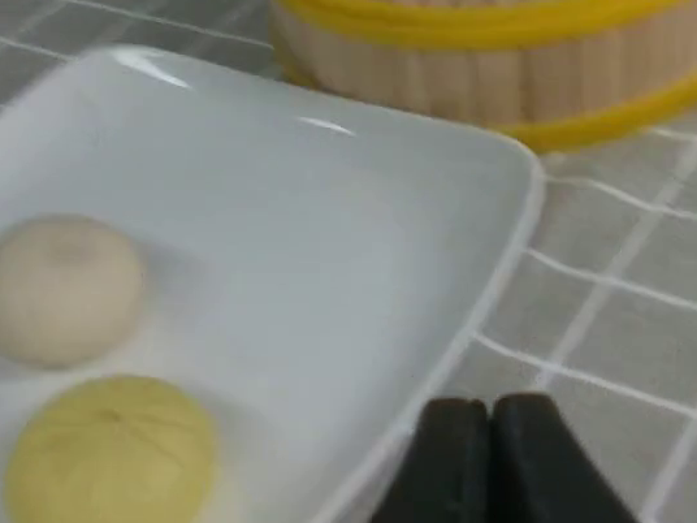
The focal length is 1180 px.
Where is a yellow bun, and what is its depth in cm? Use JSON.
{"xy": [109, 475], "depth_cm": 30.2}
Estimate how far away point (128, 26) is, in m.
0.589
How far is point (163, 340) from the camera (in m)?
0.398
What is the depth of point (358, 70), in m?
0.450
